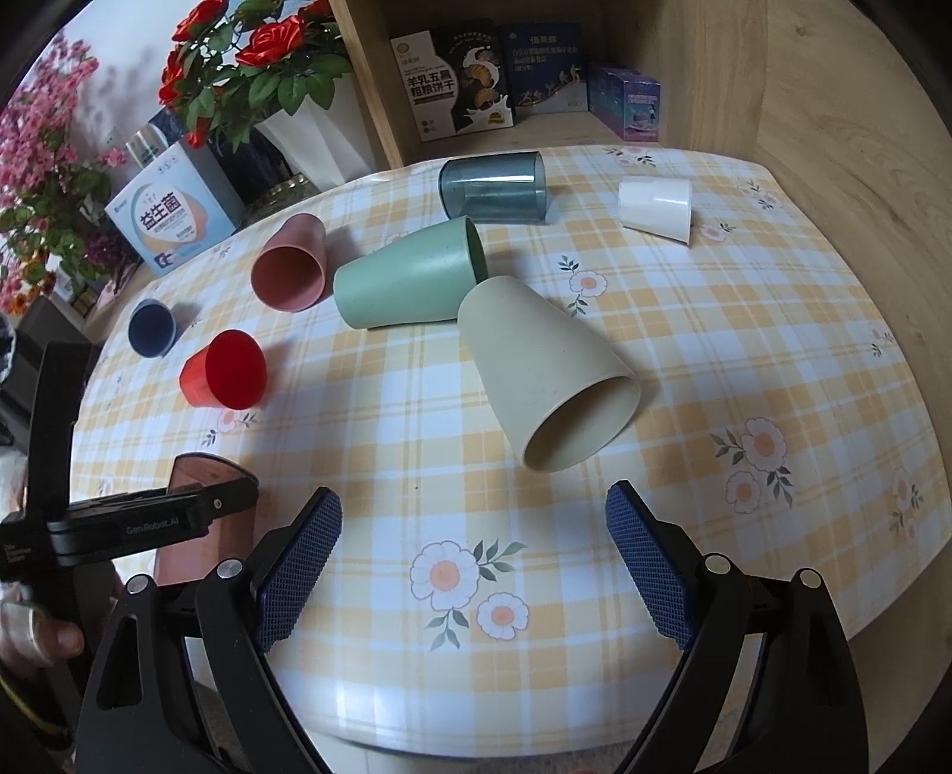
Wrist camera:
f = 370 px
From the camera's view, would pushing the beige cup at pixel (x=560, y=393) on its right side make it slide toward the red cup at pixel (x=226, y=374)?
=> Yes
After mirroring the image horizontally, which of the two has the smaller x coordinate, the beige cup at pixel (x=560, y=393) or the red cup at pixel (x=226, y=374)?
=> The beige cup
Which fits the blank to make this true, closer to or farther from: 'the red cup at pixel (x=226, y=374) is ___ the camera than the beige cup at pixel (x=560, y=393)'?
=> Farther from
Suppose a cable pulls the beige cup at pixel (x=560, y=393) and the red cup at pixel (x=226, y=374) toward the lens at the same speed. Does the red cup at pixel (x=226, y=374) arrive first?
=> No
